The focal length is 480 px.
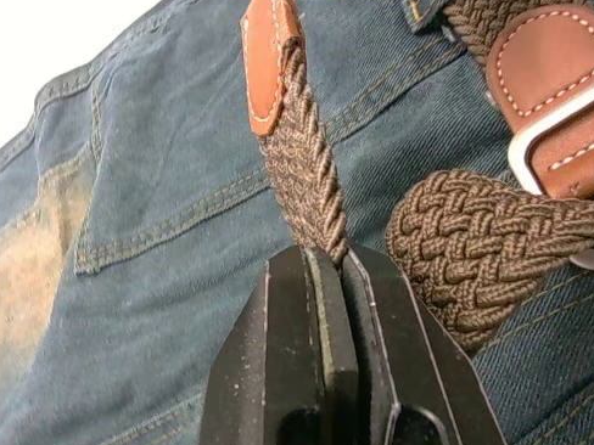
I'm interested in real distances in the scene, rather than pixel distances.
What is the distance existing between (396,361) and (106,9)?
291 mm

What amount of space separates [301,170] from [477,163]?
0.061m

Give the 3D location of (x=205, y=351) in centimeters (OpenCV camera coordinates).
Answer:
(-3.2, 4.5, 16.7)

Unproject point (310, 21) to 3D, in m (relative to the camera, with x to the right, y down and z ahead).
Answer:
(0.005, -0.075, 0.181)

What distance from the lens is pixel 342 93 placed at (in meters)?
0.163

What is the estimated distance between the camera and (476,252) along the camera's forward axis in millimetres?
85

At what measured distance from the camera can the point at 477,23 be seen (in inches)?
5.13

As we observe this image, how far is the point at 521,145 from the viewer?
0.362ft

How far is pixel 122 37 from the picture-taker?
0.259 m

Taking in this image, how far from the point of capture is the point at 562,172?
0.344 feet

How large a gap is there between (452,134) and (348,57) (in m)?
0.050

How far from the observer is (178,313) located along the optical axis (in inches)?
7.00

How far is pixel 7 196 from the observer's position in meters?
0.291

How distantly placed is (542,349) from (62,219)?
0.733 feet

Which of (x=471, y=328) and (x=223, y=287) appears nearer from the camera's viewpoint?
(x=471, y=328)

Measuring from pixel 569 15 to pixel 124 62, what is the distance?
0.645 ft

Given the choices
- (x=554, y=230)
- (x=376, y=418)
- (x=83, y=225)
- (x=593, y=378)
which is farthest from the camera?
(x=83, y=225)

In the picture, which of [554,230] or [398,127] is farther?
[398,127]

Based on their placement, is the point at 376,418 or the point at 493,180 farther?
the point at 493,180

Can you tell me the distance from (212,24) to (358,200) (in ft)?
0.402

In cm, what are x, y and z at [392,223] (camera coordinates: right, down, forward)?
(2.0, 0.0, 9.9)

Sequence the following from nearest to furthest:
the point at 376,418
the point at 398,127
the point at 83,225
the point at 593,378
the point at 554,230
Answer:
the point at 376,418, the point at 554,230, the point at 593,378, the point at 398,127, the point at 83,225

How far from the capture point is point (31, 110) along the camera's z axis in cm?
30.9
